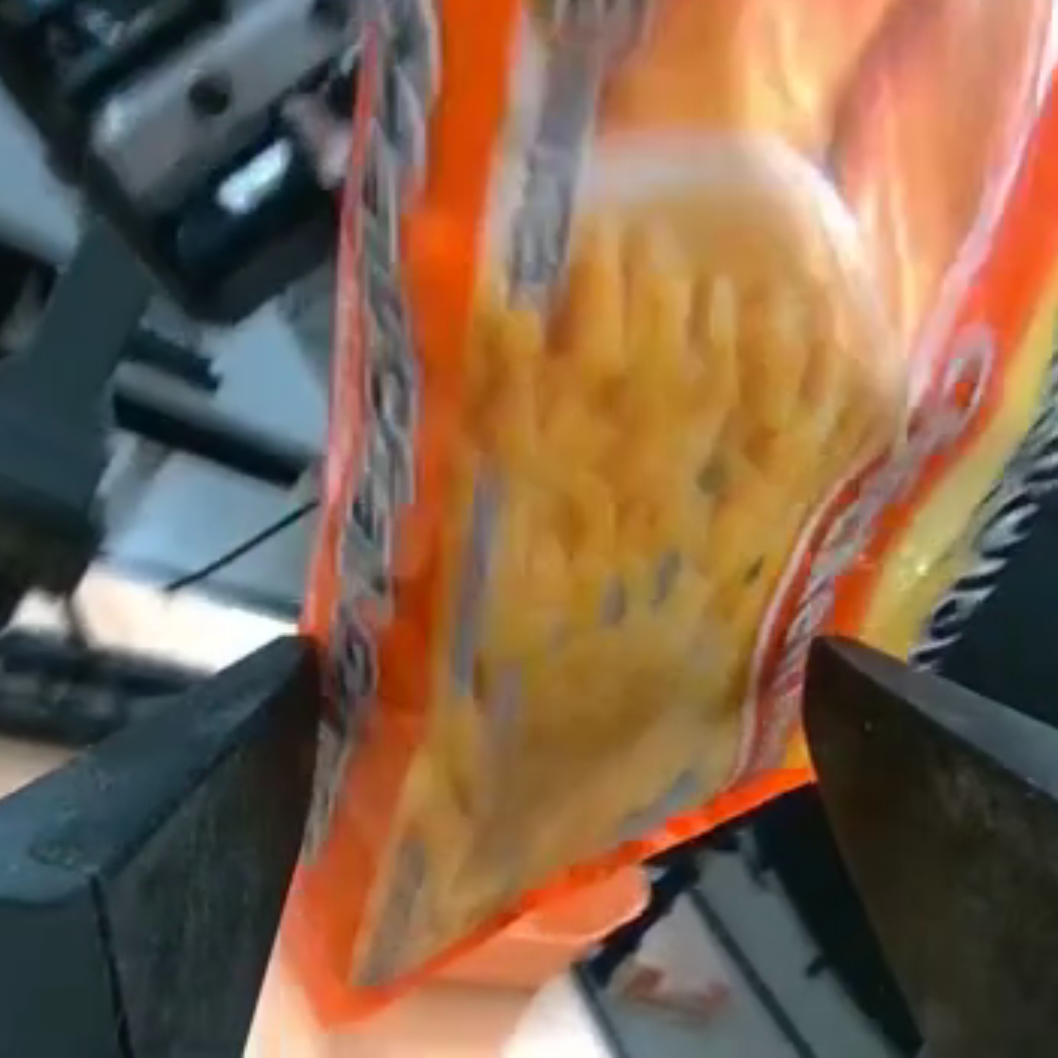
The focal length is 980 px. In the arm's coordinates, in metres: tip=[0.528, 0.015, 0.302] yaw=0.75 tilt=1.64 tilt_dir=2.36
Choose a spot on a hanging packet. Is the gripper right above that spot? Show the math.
Hanging packet: pixel (718, 426)
Where the gripper would land: (571, 695)
Offset right in the picture ≈ -0.004 m
Offset up in the picture ≈ -0.009 m (measured parallel to the ground, though from here the point appears above the landing spot)
Picture right, in the arm's axes = (cos(yaw), sin(yaw)) = (cos(0.75), sin(0.75)) = (0.732, 0.682)
Picture up, in the arm's axes = (-sin(yaw), cos(yaw)) = (-0.682, 0.732)
Move = offset right · picture right + offset up · picture up = -0.004 · (0.732, 0.682) + (-0.009) · (-0.682, 0.732) = (0.003, -0.009) m
New position = tip + move = (0.528, 0.015) + (0.003, -0.009) = (0.531, 0.006) m
Length of the move = √(0.003² + (-0.009)²) = 0.009 m
Lined up (within 0.02 m)? 0.009 < 0.02, so yes
